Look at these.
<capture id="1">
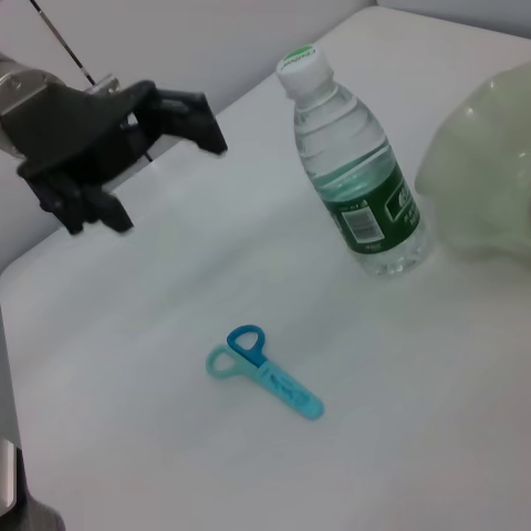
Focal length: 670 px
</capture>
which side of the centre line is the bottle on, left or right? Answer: Right
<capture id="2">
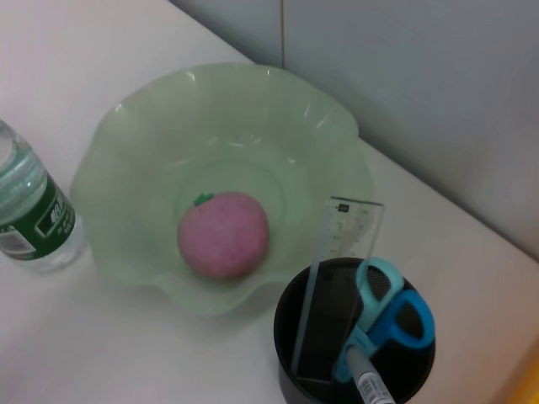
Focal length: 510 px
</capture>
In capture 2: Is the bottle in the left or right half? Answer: Left
